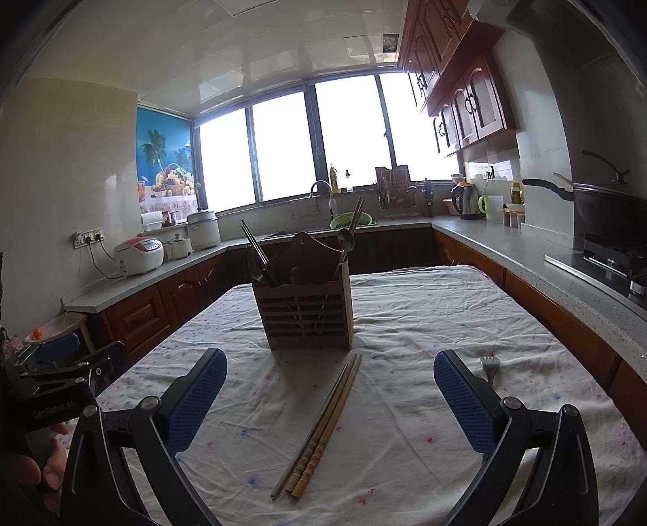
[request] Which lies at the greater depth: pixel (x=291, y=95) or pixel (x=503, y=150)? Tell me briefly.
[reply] Of the two, pixel (x=291, y=95) and pixel (x=503, y=150), the farther is pixel (x=291, y=95).
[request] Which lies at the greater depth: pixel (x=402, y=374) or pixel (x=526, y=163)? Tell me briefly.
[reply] Of the two, pixel (x=402, y=374) and pixel (x=526, y=163), the farther is pixel (x=526, y=163).
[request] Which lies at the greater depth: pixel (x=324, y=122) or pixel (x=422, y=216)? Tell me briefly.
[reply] Of the two, pixel (x=324, y=122) and pixel (x=422, y=216), the farther is pixel (x=324, y=122).
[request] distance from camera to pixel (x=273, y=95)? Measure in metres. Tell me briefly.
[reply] The z-distance from the camera to pixel (x=273, y=95) is 1.95 metres.
